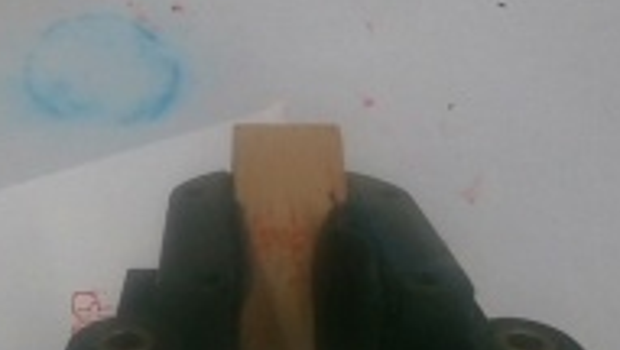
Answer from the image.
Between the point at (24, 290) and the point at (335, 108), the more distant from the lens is the point at (335, 108).
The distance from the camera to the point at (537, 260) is 8.5 in.
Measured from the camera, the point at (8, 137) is 7.8 in away.
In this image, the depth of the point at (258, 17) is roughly 9.6 in.
